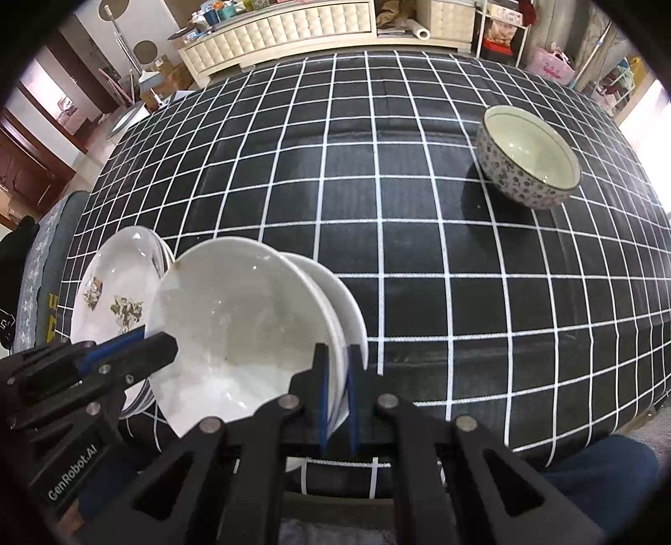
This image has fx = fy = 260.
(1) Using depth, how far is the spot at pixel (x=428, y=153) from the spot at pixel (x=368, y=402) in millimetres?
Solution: Between the spot at pixel (x=428, y=153) and the spot at pixel (x=368, y=402), the distance is 231 mm.
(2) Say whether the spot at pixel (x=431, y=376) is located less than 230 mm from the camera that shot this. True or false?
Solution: True.
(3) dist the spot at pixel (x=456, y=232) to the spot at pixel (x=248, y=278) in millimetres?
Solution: Straight-line distance, the spot at pixel (x=456, y=232) to the spot at pixel (x=248, y=278): 161 mm.
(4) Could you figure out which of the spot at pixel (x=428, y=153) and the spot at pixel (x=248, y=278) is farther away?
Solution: Looking at the spot at pixel (x=428, y=153) and the spot at pixel (x=248, y=278), the one further back is the spot at pixel (x=428, y=153).
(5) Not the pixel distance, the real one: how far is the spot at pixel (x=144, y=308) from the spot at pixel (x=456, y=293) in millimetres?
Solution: The vector from the spot at pixel (x=144, y=308) to the spot at pixel (x=456, y=293) has a length of 269 mm.
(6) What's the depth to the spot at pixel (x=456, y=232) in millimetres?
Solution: As far as I can tell, the spot at pixel (x=456, y=232) is 190 mm from the camera.
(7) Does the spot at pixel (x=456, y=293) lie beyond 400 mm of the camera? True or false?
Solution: False.
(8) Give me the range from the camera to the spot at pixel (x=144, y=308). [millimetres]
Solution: The distance between the camera and the spot at pixel (x=144, y=308) comes out to 188 mm.
